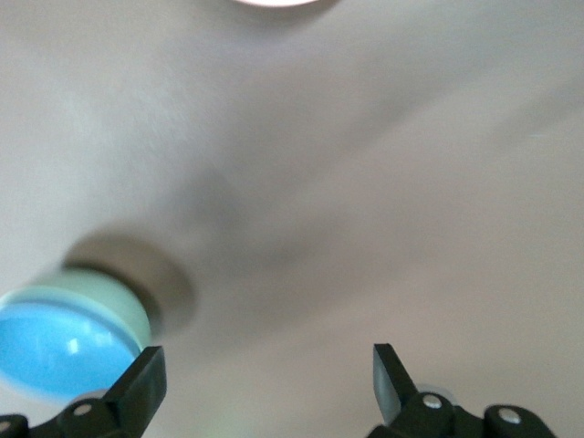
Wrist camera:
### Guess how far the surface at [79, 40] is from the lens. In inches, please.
8.9 in.

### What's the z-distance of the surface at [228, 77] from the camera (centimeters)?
23.1 cm.

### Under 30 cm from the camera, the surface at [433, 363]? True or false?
False.

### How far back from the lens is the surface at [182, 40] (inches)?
8.7 in.

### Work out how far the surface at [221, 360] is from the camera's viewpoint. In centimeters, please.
40.4 cm.

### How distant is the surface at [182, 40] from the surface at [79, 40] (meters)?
0.068 m.

